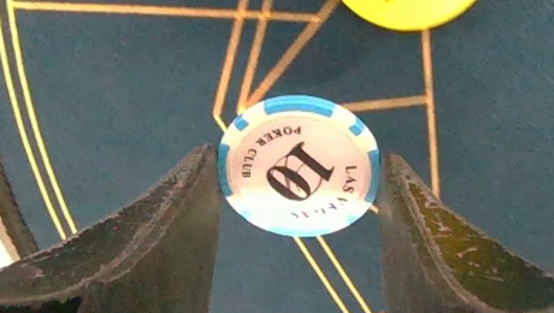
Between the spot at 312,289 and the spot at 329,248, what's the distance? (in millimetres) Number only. 19
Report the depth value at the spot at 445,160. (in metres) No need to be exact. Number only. 0.20
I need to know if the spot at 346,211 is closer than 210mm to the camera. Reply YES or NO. YES
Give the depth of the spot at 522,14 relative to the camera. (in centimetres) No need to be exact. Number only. 18
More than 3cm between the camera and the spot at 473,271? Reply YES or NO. YES
